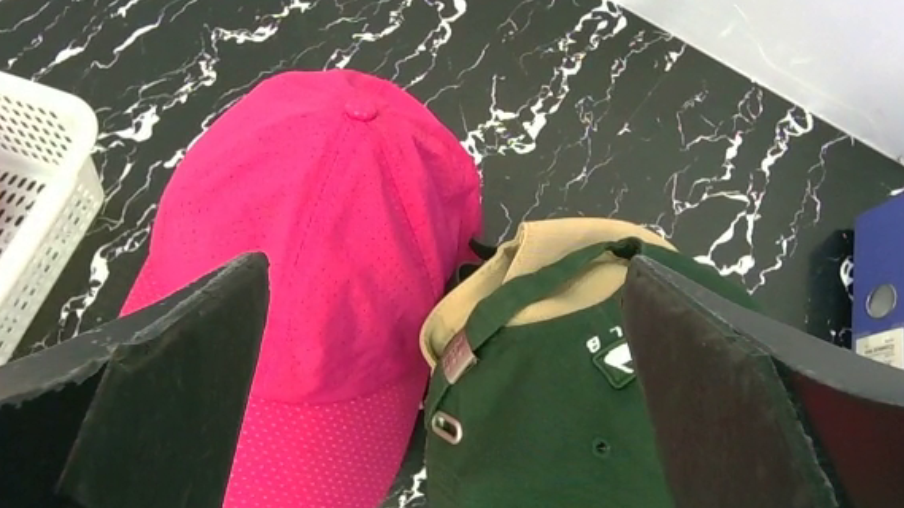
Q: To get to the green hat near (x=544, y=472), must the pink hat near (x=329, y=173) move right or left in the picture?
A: Right.
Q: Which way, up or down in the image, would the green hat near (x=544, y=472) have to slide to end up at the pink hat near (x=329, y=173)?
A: Up.
